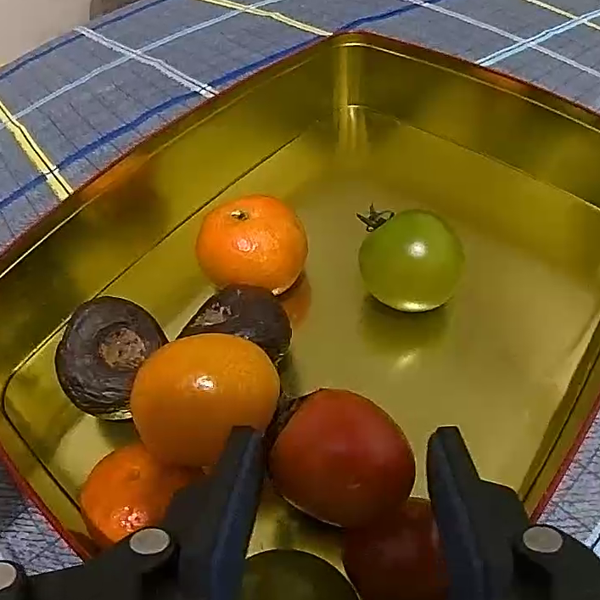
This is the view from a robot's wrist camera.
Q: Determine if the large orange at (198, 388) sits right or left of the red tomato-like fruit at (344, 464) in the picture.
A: Left.
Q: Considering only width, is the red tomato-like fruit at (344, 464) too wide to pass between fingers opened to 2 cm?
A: Yes.
